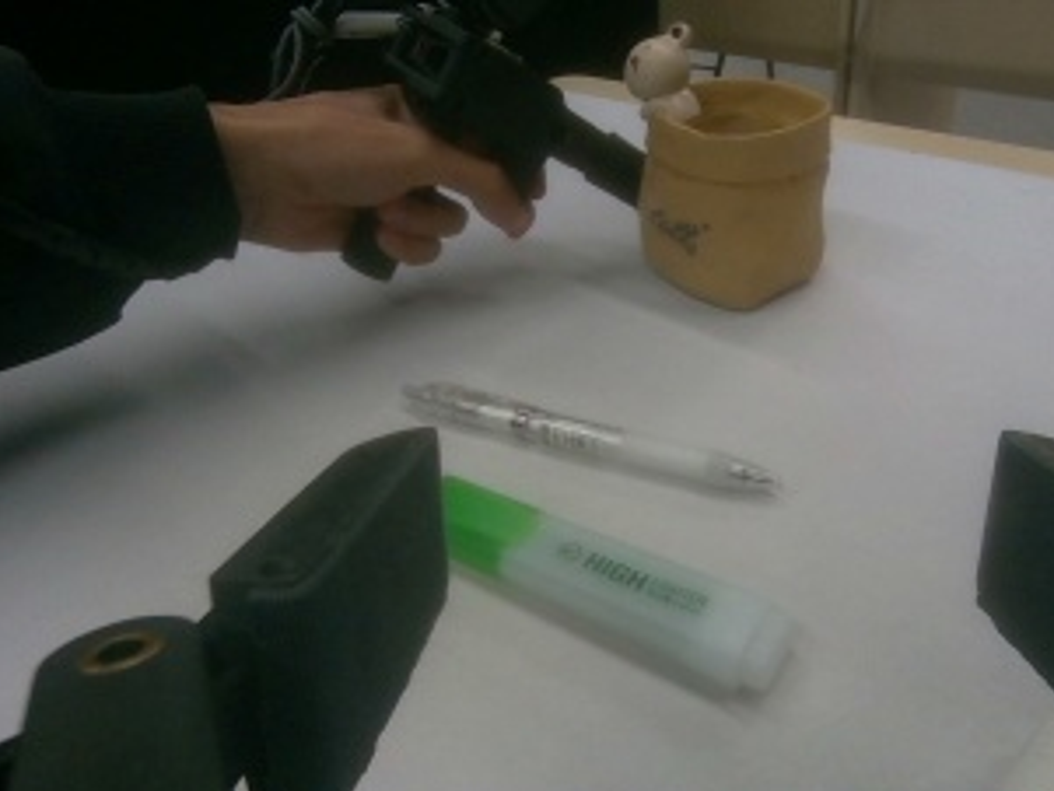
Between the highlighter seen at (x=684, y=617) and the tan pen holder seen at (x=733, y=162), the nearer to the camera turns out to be the highlighter.
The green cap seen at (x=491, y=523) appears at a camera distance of 0.223 metres.
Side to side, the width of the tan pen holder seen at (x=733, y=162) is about 0.075 metres.
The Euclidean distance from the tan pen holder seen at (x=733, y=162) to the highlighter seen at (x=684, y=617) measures 0.176 metres.
